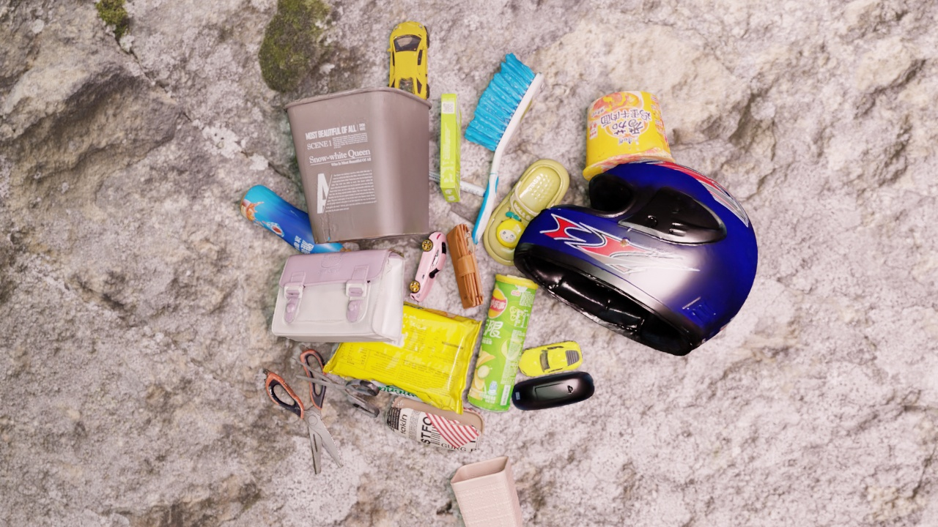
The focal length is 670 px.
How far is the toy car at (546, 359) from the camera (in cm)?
108.9
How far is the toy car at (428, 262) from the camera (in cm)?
111.7
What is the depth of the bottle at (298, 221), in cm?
115.3
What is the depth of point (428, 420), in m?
1.08
